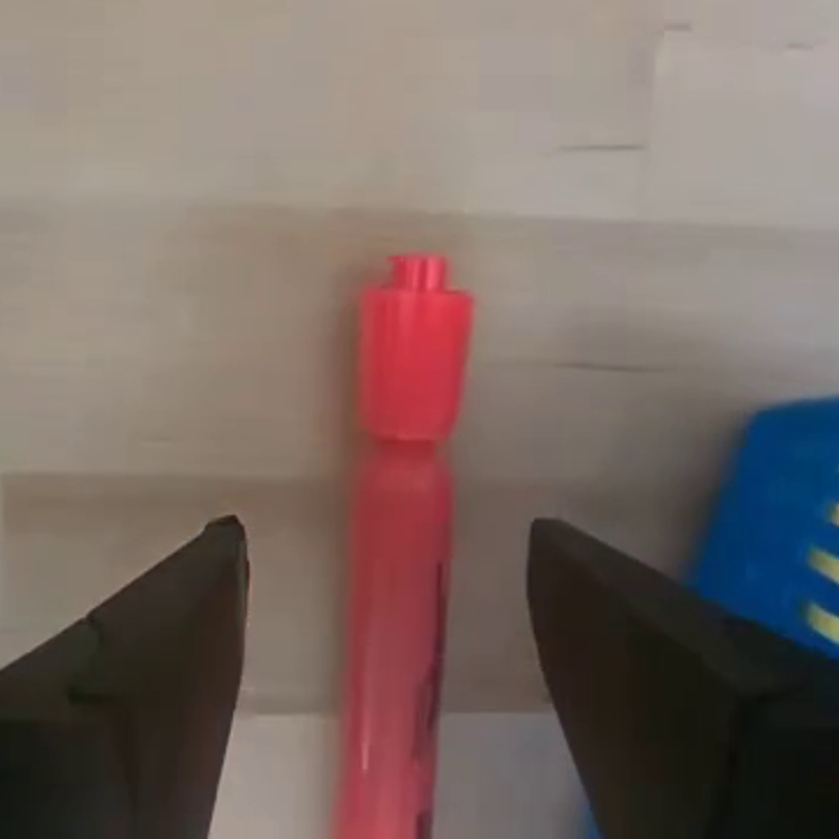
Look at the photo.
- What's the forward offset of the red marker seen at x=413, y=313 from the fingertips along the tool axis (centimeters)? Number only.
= 1.6
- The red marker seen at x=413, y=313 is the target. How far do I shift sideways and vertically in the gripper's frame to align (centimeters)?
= right 0.3 / up 3.2
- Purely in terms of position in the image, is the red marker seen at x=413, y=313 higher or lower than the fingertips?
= higher
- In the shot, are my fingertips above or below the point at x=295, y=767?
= above
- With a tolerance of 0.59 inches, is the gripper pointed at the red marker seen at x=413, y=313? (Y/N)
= N
